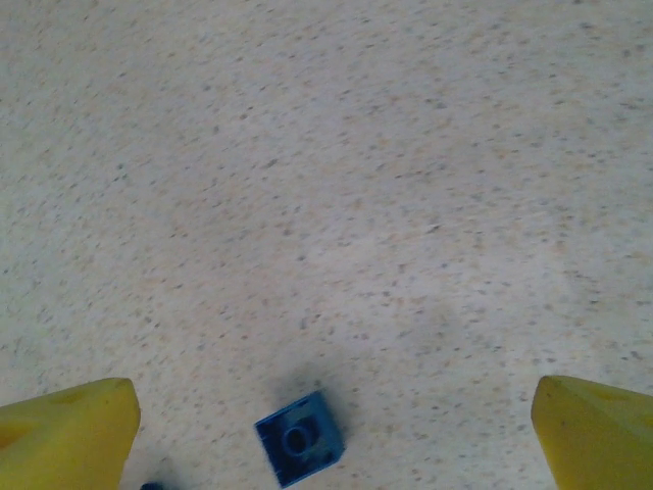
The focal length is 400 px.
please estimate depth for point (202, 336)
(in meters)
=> About 0.230 meters.
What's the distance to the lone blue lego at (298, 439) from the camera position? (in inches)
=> About 7.5 inches.
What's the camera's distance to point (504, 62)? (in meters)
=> About 0.216 meters.
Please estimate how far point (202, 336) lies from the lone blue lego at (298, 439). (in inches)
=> About 3.2 inches.
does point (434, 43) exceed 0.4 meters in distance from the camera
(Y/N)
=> N.
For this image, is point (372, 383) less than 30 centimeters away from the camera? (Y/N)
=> Y.
